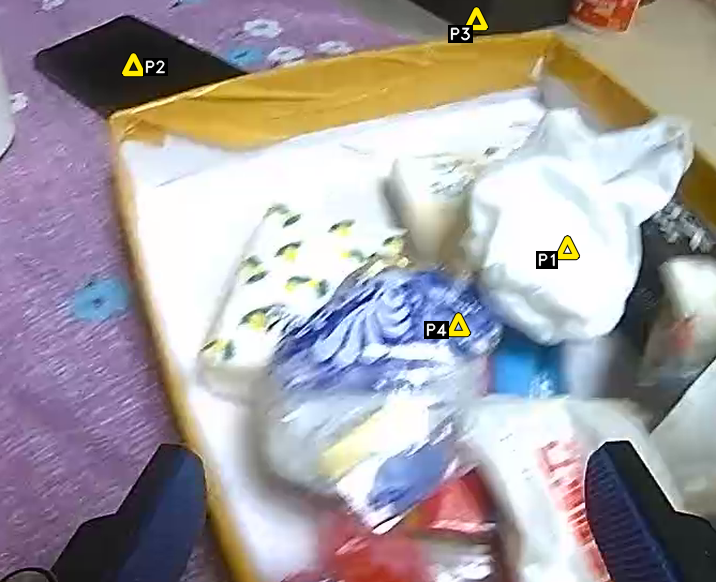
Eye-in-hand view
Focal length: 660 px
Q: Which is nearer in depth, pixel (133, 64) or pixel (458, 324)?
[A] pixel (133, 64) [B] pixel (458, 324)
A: [B] pixel (458, 324)
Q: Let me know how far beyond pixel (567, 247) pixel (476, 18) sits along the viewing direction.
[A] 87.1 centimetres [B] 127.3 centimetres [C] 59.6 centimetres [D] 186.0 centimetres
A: [D] 186.0 centimetres
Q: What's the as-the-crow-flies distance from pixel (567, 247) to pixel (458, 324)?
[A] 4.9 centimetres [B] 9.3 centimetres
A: [A] 4.9 centimetres
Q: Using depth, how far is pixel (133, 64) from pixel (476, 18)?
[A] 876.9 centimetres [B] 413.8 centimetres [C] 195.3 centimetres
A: [C] 195.3 centimetres
